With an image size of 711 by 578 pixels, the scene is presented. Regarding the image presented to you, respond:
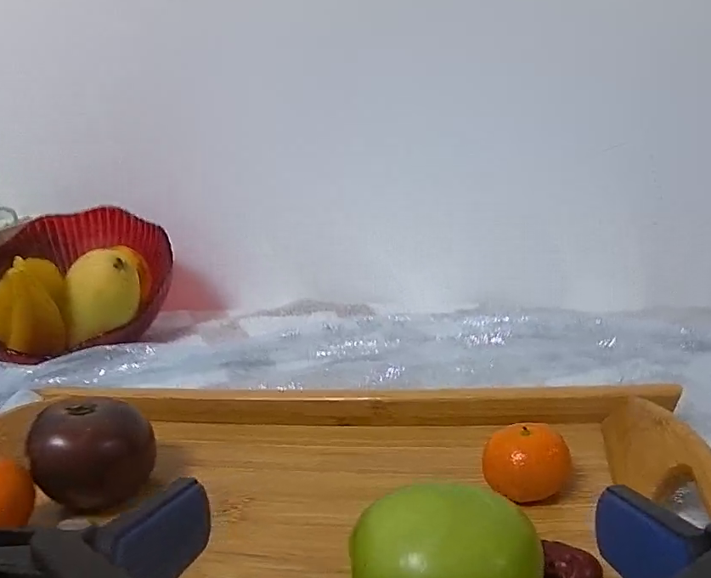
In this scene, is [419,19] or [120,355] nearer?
[120,355]

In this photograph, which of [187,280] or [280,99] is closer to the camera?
[280,99]

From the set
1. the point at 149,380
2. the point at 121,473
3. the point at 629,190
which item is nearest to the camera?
the point at 121,473

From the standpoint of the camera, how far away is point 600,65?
1.773 feet

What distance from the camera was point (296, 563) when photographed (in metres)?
0.227

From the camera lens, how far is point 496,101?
1.888 ft

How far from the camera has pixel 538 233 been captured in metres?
0.601

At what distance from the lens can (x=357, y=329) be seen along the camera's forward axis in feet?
1.667

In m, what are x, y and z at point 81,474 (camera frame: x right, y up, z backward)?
(-0.123, -0.080, -0.254)

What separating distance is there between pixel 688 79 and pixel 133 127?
586mm

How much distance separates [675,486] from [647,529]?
0.468ft

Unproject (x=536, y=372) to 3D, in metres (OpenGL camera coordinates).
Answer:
(0.118, -0.054, -0.400)

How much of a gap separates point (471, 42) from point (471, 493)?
501mm

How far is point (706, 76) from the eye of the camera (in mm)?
515

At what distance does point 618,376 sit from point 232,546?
26.5 centimetres

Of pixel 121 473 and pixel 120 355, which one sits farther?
pixel 120 355

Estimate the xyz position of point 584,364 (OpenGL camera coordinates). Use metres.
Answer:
(0.154, -0.050, -0.405)

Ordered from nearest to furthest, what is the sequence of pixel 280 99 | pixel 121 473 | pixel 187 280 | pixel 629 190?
1. pixel 121 473
2. pixel 629 190
3. pixel 280 99
4. pixel 187 280

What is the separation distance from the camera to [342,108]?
0.613 meters

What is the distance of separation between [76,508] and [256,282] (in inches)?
17.28

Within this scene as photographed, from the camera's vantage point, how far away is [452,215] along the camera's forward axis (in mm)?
617

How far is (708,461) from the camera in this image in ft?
0.660

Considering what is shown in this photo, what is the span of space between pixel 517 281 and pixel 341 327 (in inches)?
8.10
